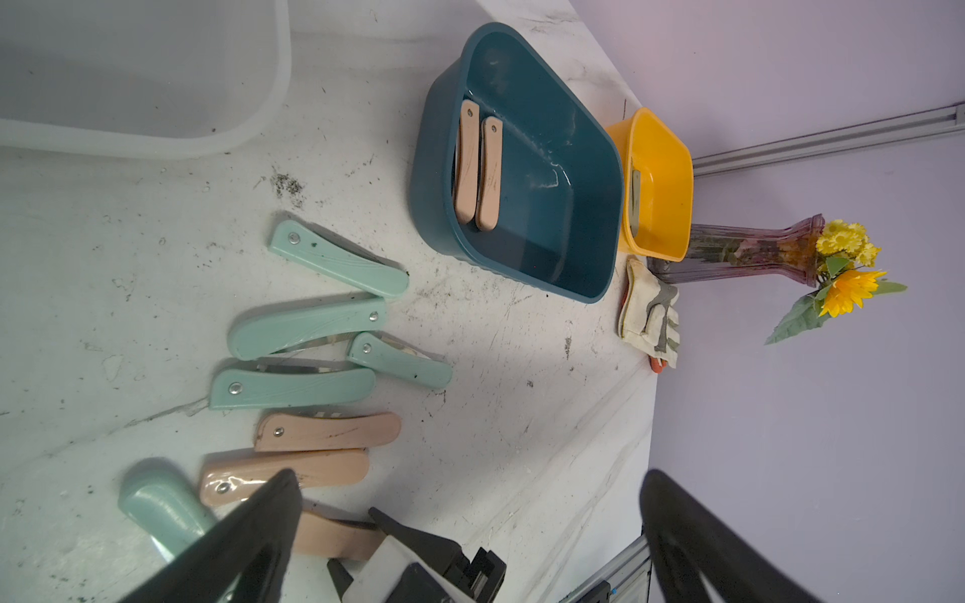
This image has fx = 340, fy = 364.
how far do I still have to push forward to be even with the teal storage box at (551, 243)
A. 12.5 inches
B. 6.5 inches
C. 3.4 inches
A.
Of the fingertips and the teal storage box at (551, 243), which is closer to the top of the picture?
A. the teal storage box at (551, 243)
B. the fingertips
A.
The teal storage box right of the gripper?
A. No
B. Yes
B.
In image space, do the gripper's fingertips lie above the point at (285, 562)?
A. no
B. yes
B.
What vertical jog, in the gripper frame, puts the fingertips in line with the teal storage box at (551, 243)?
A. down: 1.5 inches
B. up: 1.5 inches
A.
